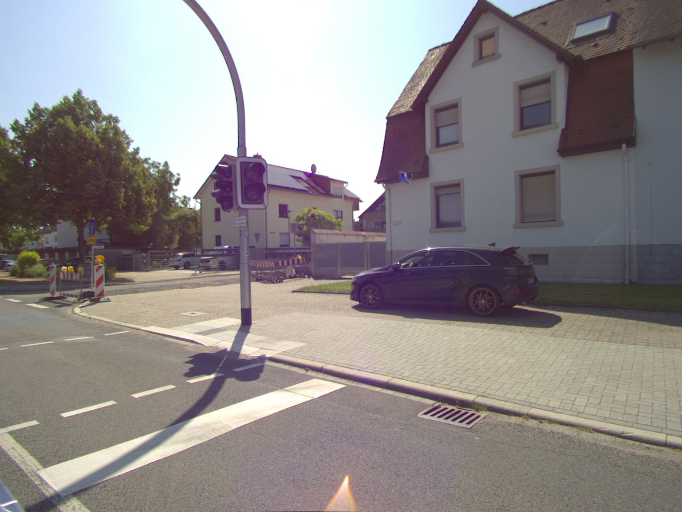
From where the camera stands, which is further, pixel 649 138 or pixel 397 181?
pixel 397 181

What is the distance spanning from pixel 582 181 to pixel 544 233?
6.23 feet

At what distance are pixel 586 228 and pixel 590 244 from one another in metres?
0.50

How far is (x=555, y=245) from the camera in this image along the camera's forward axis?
14.5m

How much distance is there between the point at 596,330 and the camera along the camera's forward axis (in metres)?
7.31

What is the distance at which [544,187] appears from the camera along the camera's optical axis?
14817 millimetres

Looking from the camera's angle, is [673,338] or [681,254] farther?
[681,254]

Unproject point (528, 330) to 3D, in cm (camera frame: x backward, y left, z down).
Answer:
(-730, -311, 120)

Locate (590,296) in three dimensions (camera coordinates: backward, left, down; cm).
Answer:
(-1070, -601, 95)

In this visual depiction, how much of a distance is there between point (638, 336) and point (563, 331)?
0.98 m

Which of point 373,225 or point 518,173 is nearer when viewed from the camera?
point 518,173

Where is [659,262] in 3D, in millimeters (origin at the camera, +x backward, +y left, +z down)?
(-12736, -9019, 179)

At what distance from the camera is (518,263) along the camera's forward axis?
339 inches

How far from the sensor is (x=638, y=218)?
13013 mm

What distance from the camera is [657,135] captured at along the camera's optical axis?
41.6ft

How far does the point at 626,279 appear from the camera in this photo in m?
13.2

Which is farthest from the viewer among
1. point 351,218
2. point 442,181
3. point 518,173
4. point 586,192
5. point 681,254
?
point 351,218

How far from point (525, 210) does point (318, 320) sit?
9638 mm

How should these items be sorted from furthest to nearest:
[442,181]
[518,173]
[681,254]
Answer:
[442,181]
[518,173]
[681,254]

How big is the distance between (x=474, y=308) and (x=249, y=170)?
208 inches

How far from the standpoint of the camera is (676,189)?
1247 centimetres

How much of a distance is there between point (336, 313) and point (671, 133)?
1069 centimetres

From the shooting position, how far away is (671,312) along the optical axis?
8.85 meters
